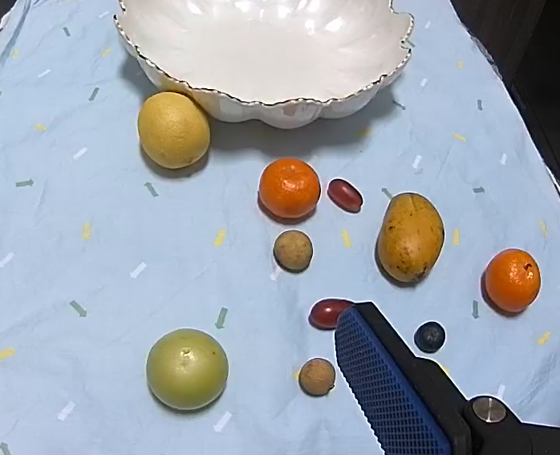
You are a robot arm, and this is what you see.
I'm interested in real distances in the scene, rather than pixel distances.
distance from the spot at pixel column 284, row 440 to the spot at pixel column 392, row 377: 219mm
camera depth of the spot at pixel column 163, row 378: 260mm
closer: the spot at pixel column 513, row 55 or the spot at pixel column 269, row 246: the spot at pixel column 269, row 246
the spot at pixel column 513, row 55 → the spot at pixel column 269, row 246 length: 890mm
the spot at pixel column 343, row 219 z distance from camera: 384mm
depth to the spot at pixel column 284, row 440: 286mm
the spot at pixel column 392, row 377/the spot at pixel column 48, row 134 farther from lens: the spot at pixel column 48, row 134
